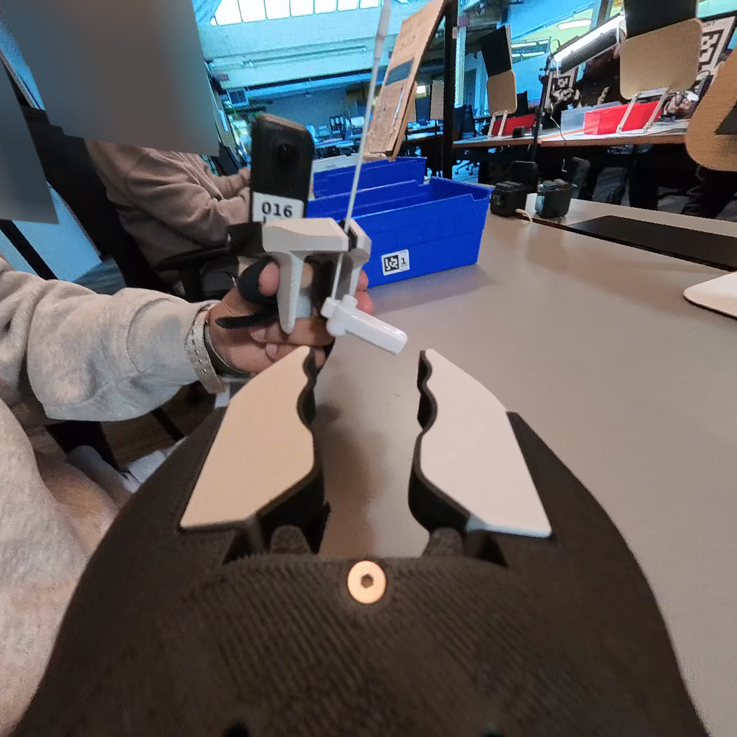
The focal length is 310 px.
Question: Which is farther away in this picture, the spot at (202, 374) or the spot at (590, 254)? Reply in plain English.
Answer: Given the spot at (202, 374) and the spot at (590, 254), the farther one from the lens is the spot at (590, 254).

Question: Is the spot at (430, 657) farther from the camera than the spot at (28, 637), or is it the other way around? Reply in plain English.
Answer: Of the two, the spot at (430, 657) and the spot at (28, 637), the farther is the spot at (28, 637).

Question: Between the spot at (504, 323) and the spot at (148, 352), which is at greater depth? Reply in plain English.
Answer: From the camera's viewpoint, the farther of the spot at (504, 323) and the spot at (148, 352) is the spot at (504, 323).

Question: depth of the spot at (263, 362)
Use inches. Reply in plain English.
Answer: Seen from the camera, the spot at (263, 362) lies at a depth of 9.5 inches.

